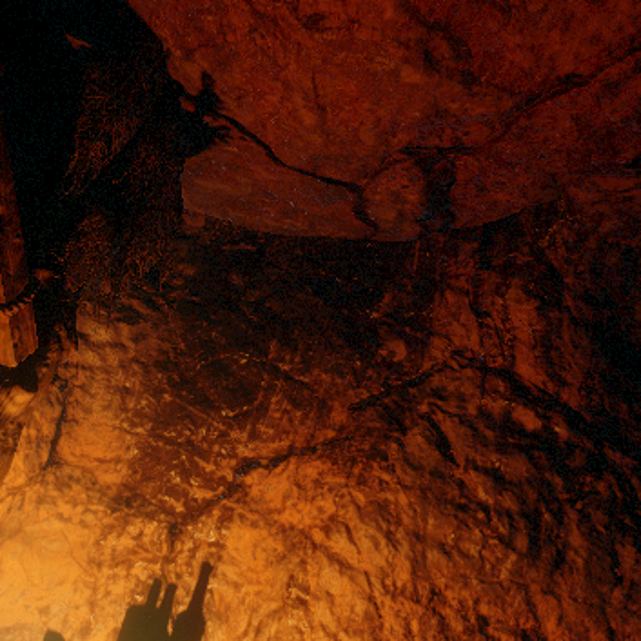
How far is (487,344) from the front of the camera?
3800 mm

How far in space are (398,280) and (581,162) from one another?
1546 mm

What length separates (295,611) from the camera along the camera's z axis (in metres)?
3.59

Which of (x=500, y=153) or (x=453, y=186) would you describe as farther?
(x=453, y=186)

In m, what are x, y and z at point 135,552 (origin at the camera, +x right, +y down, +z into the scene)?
(-1.30, 1.60, 3.98)

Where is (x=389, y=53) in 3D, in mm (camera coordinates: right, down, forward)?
(297, -1203, 2604)

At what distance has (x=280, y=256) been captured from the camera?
15.3 feet

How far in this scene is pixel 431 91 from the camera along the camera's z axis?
279 cm

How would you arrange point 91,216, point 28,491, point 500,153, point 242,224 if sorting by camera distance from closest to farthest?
point 91,216, point 500,153, point 28,491, point 242,224

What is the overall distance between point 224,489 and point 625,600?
240 centimetres

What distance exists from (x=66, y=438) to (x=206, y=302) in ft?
4.84

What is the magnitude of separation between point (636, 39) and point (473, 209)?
60.8 inches

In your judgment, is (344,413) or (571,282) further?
(344,413)

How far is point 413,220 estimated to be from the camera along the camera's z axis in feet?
13.2

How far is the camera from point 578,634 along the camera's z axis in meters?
3.45

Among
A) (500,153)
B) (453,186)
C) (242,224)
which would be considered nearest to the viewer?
(500,153)

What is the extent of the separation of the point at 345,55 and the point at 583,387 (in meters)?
2.36

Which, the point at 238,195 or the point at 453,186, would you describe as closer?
the point at 453,186

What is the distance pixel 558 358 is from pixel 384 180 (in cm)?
146

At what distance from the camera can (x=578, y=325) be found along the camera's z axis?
3.64 meters

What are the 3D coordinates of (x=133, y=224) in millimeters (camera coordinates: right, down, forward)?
(-1068, -550, 3152)

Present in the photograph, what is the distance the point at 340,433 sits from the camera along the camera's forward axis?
13.3 ft

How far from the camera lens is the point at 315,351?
4.41 metres
